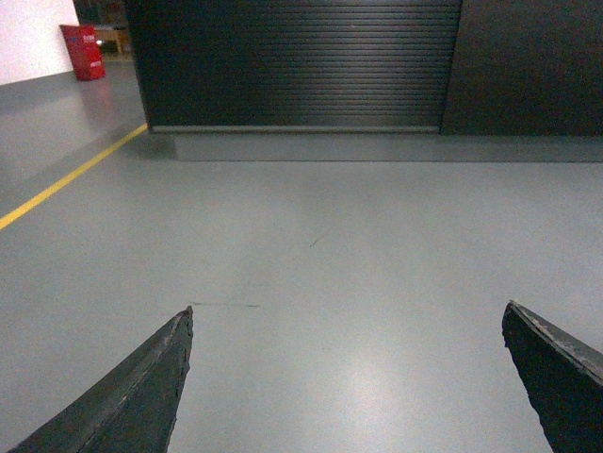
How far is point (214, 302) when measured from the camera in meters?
0.952

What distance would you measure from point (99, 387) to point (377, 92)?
1698mm

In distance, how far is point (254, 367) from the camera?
0.788 m

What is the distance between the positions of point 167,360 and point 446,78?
174.3 cm

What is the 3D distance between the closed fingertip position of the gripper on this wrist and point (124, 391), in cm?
5.4

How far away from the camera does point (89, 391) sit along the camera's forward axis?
69mm

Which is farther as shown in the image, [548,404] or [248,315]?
[248,315]

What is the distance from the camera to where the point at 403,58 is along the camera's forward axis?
5.119 ft

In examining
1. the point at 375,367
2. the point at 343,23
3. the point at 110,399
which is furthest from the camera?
the point at 343,23

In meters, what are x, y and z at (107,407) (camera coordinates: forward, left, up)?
(0.067, 0.036, -0.031)

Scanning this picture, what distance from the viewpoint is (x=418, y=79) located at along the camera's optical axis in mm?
1577

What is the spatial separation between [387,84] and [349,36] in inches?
9.87

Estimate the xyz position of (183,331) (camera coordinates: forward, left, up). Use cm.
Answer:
(9.1, 3.0, -2.4)

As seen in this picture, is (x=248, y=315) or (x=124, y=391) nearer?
(x=124, y=391)

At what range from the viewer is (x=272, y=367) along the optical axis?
78.8cm

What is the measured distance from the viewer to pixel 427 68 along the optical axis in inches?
61.72

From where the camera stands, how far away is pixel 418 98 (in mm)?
1609

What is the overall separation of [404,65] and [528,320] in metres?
1.687

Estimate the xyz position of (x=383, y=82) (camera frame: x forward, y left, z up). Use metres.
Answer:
(1.592, -0.318, 0.643)

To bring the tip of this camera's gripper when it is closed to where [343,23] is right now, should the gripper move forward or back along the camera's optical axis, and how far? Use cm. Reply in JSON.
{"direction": "forward", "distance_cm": 142.1}

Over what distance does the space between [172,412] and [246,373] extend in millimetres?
739

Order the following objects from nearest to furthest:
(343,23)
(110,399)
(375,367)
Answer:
(110,399) → (375,367) → (343,23)

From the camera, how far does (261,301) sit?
3.140ft

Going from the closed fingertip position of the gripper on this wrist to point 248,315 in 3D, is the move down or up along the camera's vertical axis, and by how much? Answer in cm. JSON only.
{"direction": "down", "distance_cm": 17.3}

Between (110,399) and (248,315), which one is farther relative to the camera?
(248,315)

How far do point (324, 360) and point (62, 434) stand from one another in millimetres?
782

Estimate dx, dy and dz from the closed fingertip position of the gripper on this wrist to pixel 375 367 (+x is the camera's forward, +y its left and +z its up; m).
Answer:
(0.687, -0.130, -0.255)
